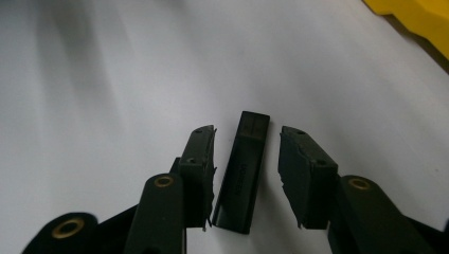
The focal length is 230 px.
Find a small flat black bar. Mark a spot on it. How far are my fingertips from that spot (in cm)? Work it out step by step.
Where the fingertips would meet: pixel (242, 140), depth: about 11.2 cm
Small flat black bar: pixel (246, 169), depth: about 10.1 cm
Forward = object depth - fingertip depth = 10.1 - 11.2 = -1.1 cm
Right of the fingertips: about 0.1 cm
Down from the fingertips: about 1.2 cm
Total distance = sqrt(forward^2 + right^2 + down^2) = sqrt((-1.1)^2 + 0.1^2 + 1.2^2) = 1.6 cm
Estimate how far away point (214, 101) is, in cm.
14.0
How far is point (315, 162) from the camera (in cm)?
6.8
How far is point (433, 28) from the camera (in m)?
0.124
